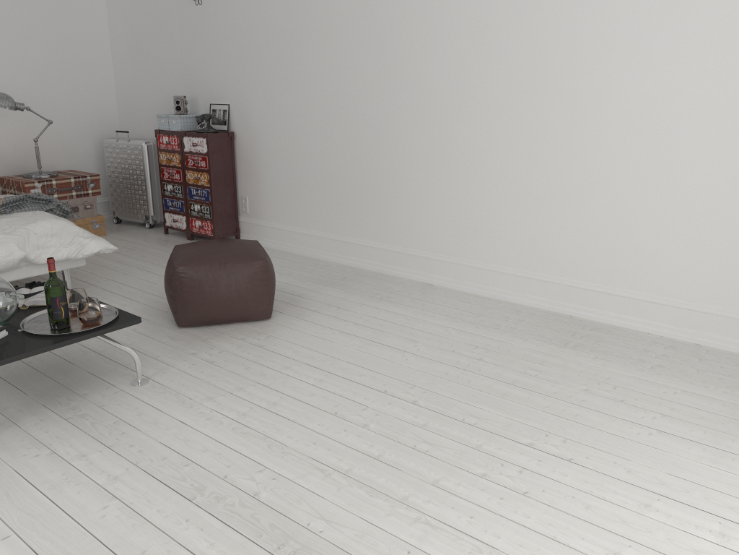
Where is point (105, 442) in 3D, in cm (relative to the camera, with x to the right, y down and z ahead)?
(-101, 63, 244)

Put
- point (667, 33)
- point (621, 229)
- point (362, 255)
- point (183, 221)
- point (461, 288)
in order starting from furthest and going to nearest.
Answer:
1. point (183, 221)
2. point (362, 255)
3. point (461, 288)
4. point (621, 229)
5. point (667, 33)

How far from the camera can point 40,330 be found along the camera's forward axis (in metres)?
2.69

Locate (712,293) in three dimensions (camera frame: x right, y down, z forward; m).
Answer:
(1.76, 0.08, 3.29)

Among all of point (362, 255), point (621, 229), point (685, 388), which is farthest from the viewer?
point (362, 255)

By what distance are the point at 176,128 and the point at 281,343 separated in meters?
2.85

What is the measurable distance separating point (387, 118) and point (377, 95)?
17cm

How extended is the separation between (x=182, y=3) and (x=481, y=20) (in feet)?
9.57

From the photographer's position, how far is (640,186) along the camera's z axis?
3.39 metres

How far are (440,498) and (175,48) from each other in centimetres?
485

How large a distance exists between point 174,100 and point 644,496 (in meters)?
4.77

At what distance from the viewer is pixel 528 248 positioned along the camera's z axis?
389 centimetres

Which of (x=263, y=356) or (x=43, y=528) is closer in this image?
(x=43, y=528)

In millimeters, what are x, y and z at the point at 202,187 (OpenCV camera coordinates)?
(-1397, -751, 5352)

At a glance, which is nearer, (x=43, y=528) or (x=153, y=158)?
(x=43, y=528)

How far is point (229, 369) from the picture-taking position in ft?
10.1

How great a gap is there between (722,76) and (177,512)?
3027 mm

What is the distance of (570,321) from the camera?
3691 mm

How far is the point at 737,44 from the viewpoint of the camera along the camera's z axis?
2979mm

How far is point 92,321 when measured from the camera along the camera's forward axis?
8.98ft

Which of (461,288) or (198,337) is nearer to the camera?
(198,337)

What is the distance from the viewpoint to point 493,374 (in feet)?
9.88

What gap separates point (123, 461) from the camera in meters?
2.32
